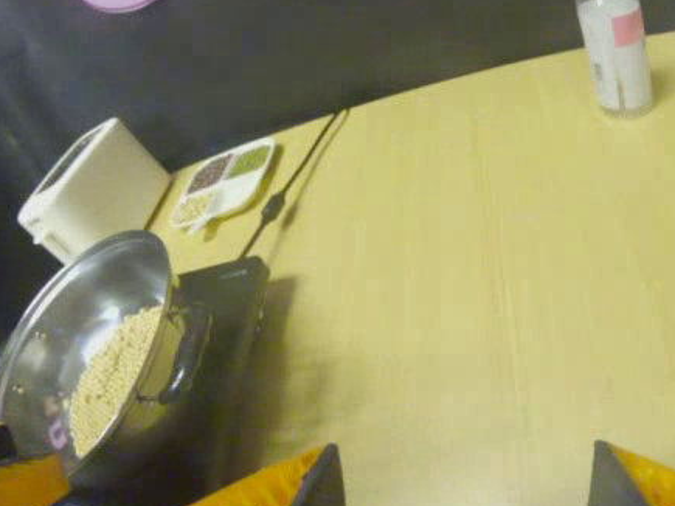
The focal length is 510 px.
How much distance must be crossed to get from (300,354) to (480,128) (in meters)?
0.338

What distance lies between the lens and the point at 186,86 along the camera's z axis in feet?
2.263

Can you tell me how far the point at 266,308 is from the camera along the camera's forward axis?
49.1 centimetres

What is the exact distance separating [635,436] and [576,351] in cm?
8.1

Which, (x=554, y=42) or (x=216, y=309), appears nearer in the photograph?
(x=216, y=309)

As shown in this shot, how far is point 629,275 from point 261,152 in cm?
51.5

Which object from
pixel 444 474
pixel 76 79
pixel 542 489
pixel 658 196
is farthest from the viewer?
pixel 76 79

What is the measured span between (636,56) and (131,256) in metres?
0.516

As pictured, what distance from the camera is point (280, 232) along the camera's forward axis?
1.858ft

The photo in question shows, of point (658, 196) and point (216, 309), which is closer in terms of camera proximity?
point (658, 196)

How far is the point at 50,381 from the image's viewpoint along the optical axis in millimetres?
427

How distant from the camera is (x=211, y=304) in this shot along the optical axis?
0.436 m

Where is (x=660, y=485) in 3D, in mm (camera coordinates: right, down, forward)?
(80, 71, 97)

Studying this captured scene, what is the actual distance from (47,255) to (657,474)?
3.300 feet

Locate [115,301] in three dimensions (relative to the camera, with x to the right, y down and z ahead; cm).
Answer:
(-22.9, 5.4, 47.1)

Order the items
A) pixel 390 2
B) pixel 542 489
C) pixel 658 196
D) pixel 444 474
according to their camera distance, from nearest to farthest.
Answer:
pixel 542 489
pixel 444 474
pixel 658 196
pixel 390 2

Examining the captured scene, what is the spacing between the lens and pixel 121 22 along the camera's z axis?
605mm

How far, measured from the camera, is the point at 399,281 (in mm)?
429

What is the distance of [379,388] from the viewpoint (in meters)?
0.363

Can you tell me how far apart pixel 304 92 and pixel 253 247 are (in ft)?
0.922

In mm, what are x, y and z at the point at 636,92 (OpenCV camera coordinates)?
(284, -184, 400)

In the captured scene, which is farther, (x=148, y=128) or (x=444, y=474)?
(x=148, y=128)

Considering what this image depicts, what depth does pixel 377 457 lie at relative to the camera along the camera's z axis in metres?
0.324
